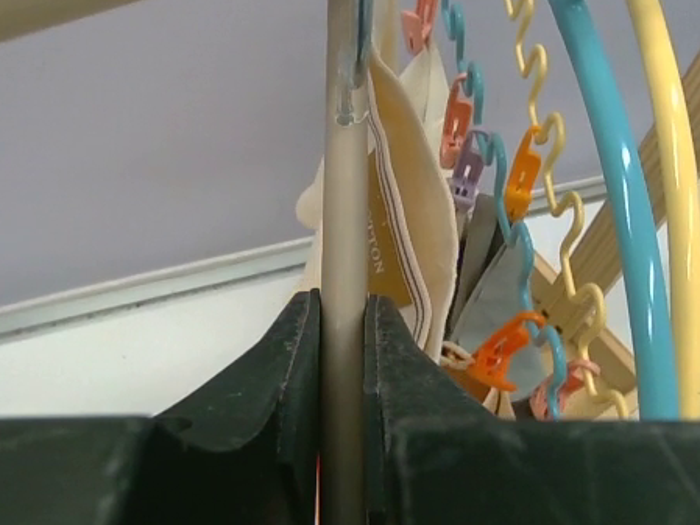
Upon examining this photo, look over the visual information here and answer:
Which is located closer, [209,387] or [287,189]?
[209,387]

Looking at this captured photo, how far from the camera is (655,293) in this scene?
0.172 meters

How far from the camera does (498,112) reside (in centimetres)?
66.9

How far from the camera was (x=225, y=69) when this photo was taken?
51.9 centimetres

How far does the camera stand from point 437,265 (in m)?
0.204

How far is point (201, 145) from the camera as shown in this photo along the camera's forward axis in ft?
1.928

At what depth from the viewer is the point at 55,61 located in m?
0.470

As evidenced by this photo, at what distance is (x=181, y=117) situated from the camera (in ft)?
1.809

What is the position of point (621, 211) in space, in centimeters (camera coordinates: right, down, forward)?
(8.1, -1.5, 17.9)

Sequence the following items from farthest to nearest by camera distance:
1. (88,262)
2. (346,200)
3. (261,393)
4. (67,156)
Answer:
1. (88,262)
2. (67,156)
3. (346,200)
4. (261,393)

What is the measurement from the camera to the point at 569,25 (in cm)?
20.2

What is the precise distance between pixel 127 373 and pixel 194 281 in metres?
0.127

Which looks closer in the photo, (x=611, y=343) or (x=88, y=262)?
(x=611, y=343)

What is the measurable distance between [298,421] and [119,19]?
45.8 centimetres

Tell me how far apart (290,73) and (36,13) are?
45.8 cm

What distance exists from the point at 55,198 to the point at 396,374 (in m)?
0.582

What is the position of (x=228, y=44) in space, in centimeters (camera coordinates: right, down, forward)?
(-10.0, -18.1, 50.1)
